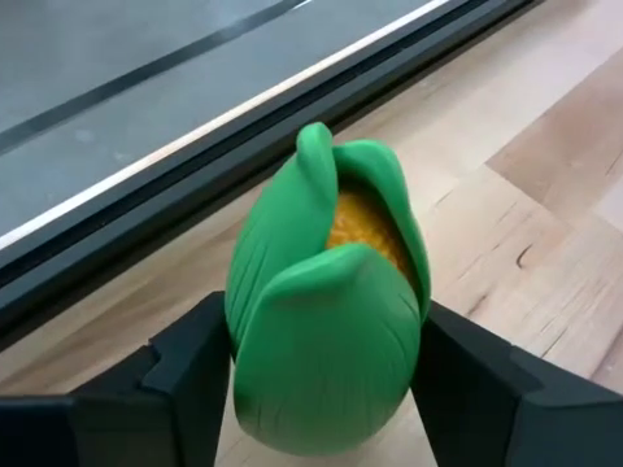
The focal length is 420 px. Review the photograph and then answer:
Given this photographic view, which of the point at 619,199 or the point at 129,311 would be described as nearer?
the point at 129,311

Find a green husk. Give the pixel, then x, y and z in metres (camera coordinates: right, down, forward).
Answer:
[331, 286], at (0.004, 0.010, 0.078)

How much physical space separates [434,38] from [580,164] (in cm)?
10.8

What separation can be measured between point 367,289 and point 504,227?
154 mm

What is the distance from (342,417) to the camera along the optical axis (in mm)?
91

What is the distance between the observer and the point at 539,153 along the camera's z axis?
0.792 feet

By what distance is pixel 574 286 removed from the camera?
7.74 inches

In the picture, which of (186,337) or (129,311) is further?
(129,311)

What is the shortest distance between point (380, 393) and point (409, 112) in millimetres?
194

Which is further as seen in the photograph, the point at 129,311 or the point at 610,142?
the point at 610,142

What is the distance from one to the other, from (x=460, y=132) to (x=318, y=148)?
0.19m

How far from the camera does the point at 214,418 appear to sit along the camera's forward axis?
0.09m

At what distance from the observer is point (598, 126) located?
25.6 cm

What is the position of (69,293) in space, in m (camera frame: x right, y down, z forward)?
(-0.095, 0.024, 0.156)

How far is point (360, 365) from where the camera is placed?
8.6 centimetres

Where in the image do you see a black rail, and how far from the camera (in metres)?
(117, 247), 0.164 metres

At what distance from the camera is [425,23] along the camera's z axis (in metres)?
0.26

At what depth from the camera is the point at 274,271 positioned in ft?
0.28

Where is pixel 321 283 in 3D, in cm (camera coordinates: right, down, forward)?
(0.2, 0.9, 7.8)
